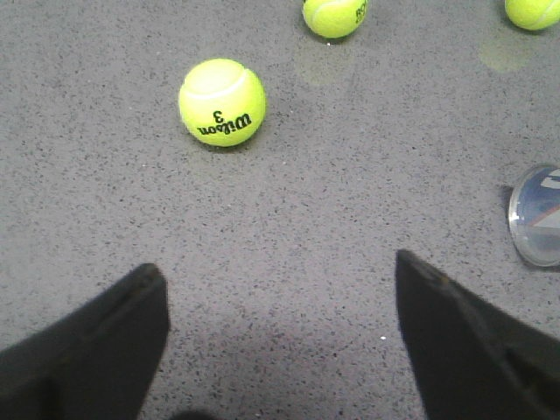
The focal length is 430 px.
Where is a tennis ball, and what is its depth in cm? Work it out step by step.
Position in the image: (222, 100)
Edge pixels: (178, 102), (265, 102)
Span in pixels = 265 - 178 = 87 px
True span: about 6.6 cm
Distance = focal length * true span / span in pixels = 430 * 6.6 / 87 = 32.6 cm
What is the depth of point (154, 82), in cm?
39.3
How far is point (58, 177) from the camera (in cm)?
32.6
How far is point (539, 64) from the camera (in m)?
0.48
